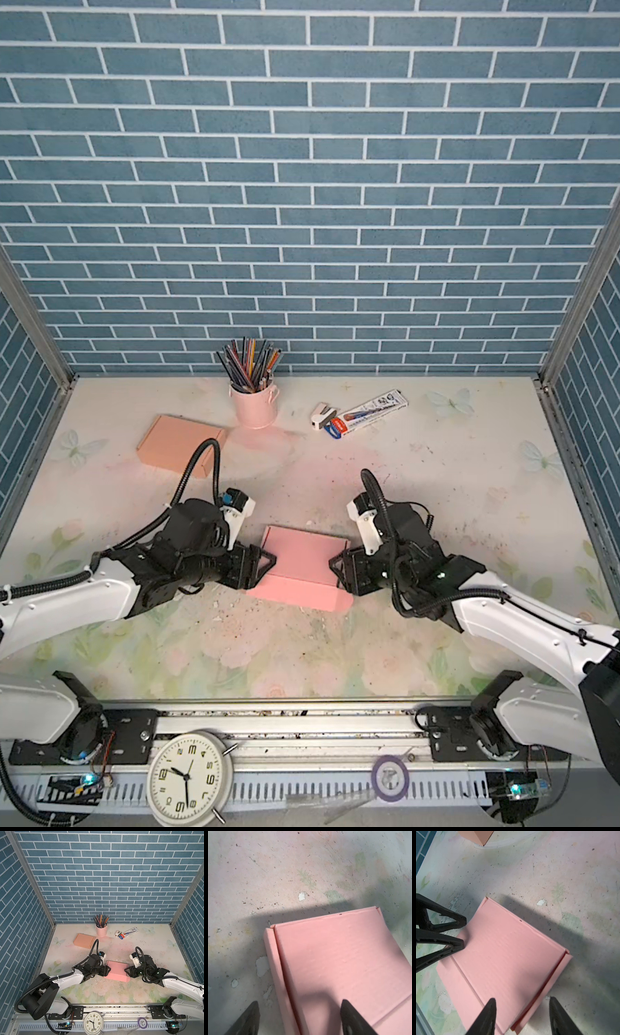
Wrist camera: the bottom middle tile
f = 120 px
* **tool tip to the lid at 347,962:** 2.3 inches
